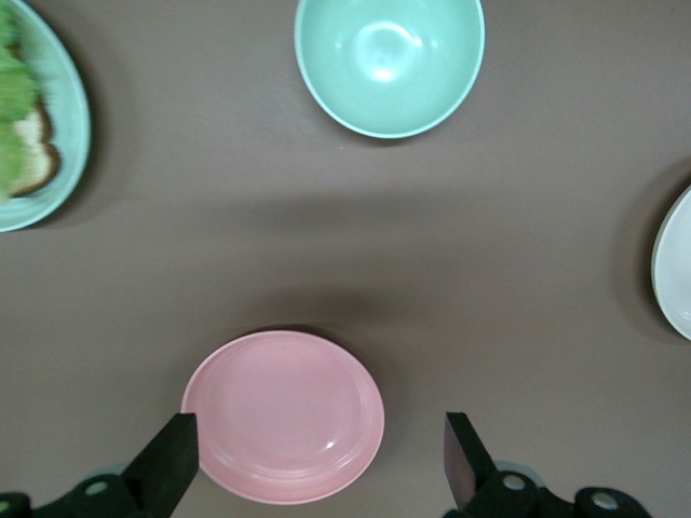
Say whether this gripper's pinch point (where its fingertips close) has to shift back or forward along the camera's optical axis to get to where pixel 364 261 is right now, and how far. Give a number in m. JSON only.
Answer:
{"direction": "forward", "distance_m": 0.228}

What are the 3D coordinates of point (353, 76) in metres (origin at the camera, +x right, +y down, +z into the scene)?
(0.004, -0.153, 0.339)

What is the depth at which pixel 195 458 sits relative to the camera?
151 mm

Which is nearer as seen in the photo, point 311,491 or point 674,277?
point 674,277

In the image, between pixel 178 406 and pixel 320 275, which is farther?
pixel 178 406

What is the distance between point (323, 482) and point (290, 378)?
12.4 cm

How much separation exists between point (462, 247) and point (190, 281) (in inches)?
10.13

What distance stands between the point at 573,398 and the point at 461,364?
130mm

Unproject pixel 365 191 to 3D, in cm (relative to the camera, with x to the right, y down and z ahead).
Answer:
(1.5, -6.5, 37.5)

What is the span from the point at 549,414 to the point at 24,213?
0.542 m

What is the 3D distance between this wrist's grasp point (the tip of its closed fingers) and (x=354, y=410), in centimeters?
27.9

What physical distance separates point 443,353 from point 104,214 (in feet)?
1.135

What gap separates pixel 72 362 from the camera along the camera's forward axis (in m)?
0.413

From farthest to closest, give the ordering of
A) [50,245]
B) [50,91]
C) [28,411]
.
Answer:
[28,411], [50,245], [50,91]

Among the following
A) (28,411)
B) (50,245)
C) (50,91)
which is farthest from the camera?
(28,411)

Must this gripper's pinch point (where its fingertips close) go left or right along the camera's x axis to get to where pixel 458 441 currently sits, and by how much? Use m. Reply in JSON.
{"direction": "right", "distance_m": 0.044}

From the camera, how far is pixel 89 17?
333 millimetres

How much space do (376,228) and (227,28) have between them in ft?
0.678

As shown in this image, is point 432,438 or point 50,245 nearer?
point 50,245

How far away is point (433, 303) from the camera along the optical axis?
1.329ft

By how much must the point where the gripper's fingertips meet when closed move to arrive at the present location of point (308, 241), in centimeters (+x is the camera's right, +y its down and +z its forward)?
(-2.7, -8.3, 22.2)

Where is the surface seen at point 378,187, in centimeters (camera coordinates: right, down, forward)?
(2.6, -6.8, 37.5)

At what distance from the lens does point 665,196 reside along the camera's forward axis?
1.254ft

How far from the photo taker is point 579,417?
44.3cm

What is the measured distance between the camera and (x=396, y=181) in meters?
0.373

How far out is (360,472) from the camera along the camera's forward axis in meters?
0.426

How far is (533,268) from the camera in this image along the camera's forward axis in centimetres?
39.8
